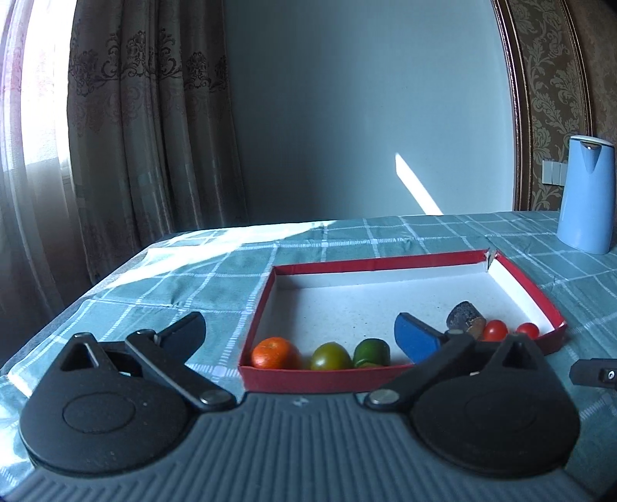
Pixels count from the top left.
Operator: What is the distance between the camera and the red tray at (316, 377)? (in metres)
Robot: 0.203 m
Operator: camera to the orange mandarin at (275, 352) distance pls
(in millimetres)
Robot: 222 mm
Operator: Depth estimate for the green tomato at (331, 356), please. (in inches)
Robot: 8.5 in
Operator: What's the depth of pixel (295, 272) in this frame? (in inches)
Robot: 14.9 in
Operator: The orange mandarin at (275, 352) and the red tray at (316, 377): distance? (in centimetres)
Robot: 4.0 cm
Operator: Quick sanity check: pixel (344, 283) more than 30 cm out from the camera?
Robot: yes
